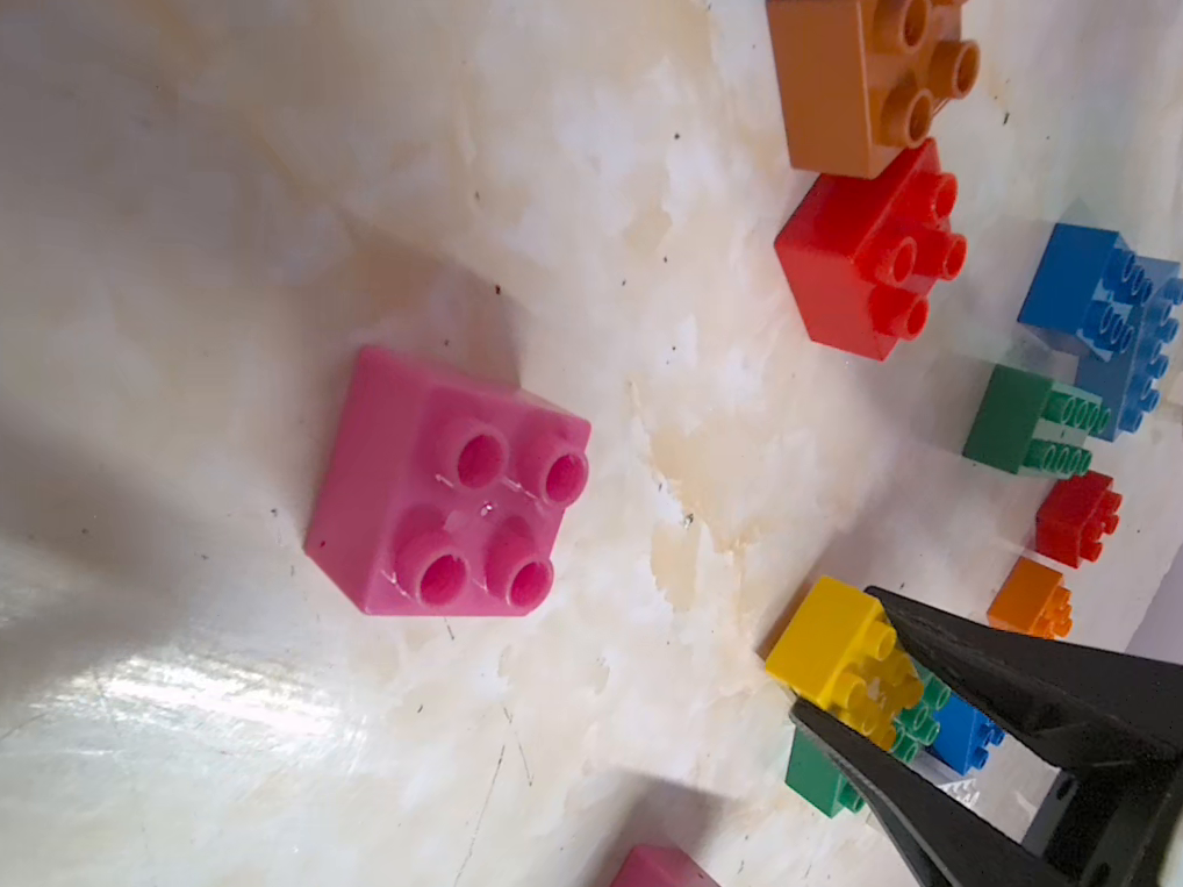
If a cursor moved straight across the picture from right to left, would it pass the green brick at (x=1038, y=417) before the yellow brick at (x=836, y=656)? yes
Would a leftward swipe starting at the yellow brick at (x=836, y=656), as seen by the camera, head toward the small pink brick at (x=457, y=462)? yes
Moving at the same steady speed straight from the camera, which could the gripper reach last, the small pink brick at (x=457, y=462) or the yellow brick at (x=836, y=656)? the yellow brick
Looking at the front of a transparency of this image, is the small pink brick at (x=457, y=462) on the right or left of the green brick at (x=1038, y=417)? left
